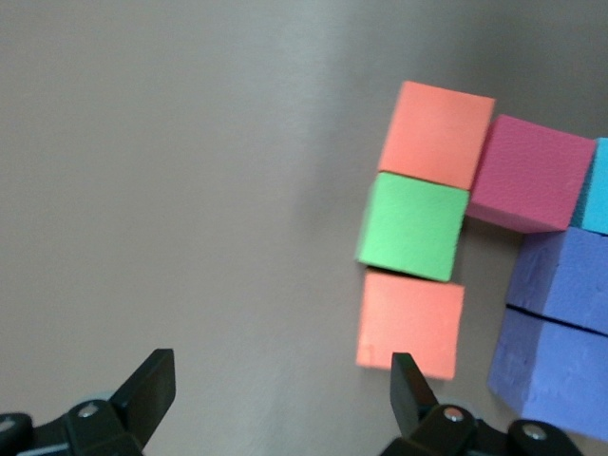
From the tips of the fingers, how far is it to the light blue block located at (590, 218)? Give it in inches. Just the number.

8.3

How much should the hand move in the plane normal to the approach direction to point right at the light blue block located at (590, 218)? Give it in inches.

right 7.4; up 2.6

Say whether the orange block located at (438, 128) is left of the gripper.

Nope

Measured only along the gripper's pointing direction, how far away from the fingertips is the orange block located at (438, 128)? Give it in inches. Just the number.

3.5

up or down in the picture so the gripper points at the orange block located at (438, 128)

up

